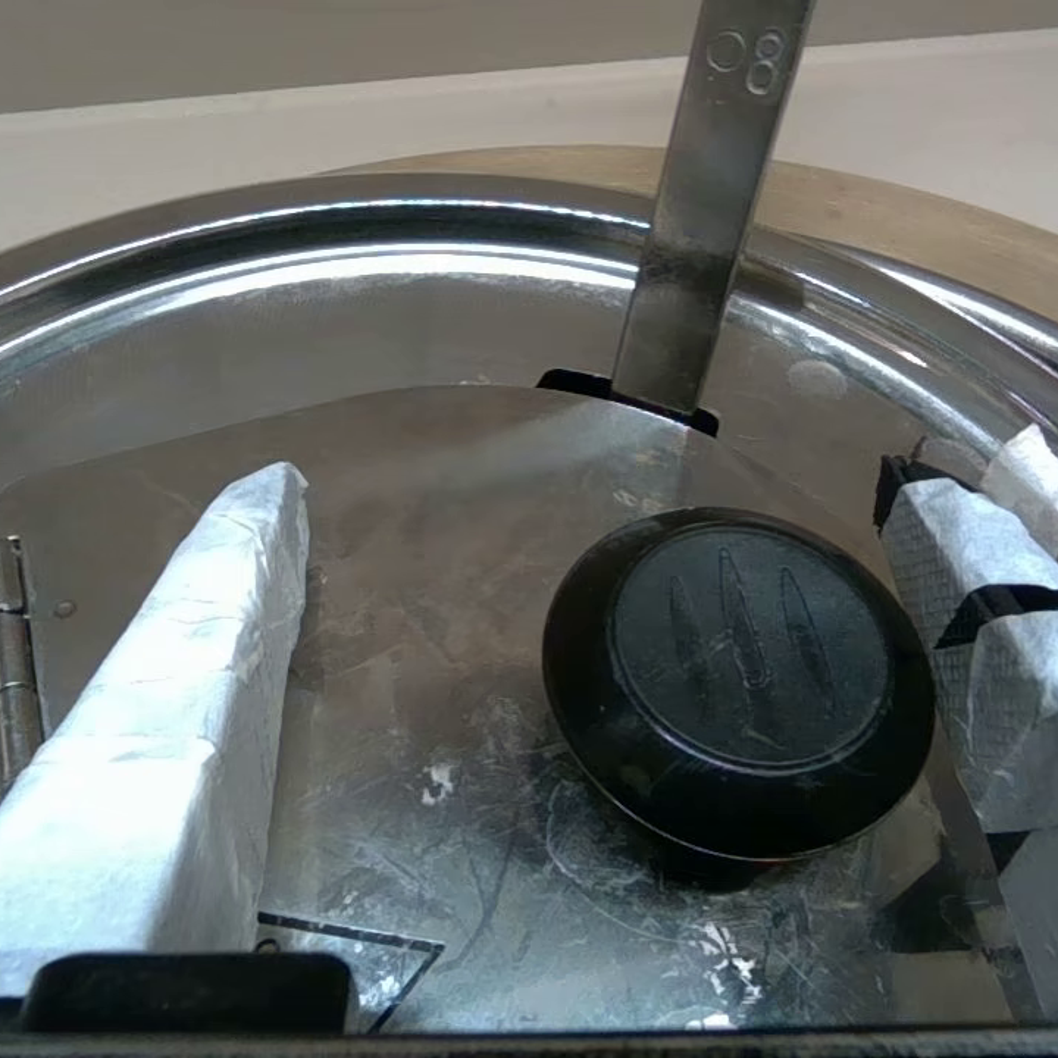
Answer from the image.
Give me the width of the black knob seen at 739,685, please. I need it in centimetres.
The black knob seen at 739,685: about 3.9 centimetres.
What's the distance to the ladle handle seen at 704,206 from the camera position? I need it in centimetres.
It's about 13.5 centimetres away.
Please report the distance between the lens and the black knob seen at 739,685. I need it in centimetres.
The black knob seen at 739,685 sits about 9.7 centimetres away.
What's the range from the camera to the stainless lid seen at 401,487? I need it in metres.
I'd say 0.125 metres.
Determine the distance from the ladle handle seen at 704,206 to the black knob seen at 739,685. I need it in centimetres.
Roughly 7.3 centimetres.
